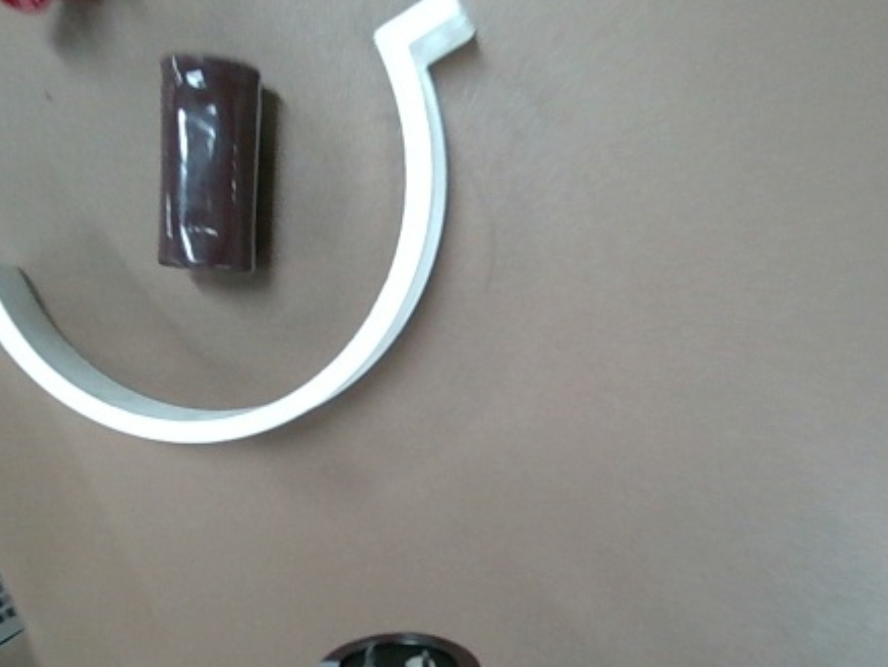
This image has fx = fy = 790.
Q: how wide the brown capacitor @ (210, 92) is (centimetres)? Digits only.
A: 2.7
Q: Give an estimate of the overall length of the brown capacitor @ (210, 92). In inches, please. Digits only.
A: 2.4
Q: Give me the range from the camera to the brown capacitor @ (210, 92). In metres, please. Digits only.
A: 0.229
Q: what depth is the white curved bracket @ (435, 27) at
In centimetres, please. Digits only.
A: 21.9
